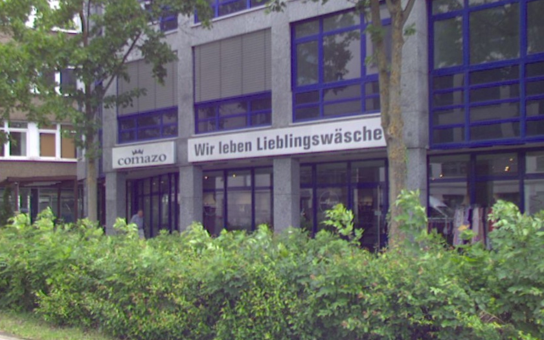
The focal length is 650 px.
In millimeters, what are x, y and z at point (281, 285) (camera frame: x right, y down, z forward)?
(78, 1065, 6086)

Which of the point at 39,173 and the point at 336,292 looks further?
the point at 39,173

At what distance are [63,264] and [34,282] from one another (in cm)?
76

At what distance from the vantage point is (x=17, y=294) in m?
8.73

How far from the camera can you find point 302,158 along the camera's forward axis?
720 inches

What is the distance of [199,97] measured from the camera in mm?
20290

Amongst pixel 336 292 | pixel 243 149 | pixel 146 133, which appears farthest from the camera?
pixel 146 133

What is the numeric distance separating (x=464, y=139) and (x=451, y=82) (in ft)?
4.64

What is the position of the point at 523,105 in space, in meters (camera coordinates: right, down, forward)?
(5.60, -1.39, 15.11)

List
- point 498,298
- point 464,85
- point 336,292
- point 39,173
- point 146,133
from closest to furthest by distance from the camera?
point 498,298, point 336,292, point 464,85, point 146,133, point 39,173

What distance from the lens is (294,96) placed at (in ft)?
59.8

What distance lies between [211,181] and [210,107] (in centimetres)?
579

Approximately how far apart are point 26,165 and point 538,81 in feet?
82.2

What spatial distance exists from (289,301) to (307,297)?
1.02 ft

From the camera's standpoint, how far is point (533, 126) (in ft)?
49.2

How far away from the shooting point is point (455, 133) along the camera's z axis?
16.0 m

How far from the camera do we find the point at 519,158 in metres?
17.1

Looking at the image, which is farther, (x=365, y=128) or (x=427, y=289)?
(x=365, y=128)

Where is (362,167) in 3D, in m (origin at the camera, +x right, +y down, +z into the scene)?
(2.73, -0.06, 20.15)

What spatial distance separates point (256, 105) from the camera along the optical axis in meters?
19.0

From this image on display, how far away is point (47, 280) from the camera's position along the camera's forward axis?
8351 millimetres

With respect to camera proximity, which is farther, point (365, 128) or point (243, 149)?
point (243, 149)

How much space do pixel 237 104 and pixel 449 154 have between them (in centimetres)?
622
